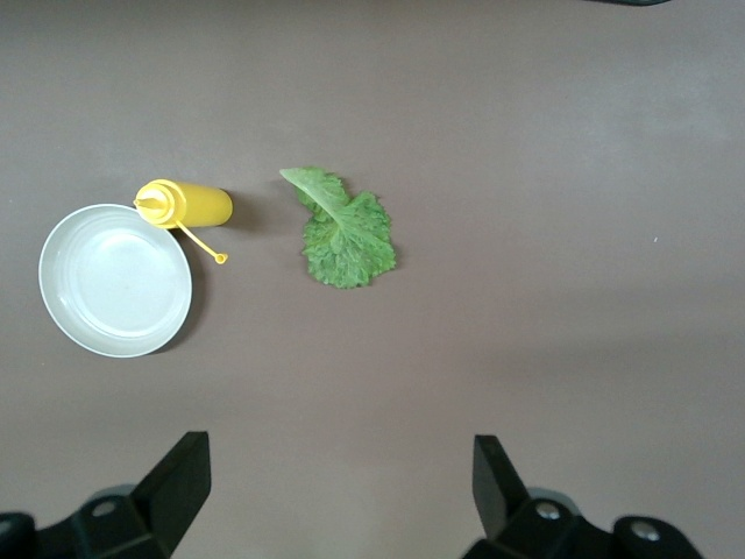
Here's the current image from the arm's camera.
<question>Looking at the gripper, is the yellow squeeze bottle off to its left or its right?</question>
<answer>The yellow squeeze bottle? left.</answer>
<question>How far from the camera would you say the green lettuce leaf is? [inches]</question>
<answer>Roughly 22.0 in from the viewpoint.</answer>
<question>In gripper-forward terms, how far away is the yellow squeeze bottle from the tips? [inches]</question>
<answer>The yellow squeeze bottle: 10.9 in.</answer>
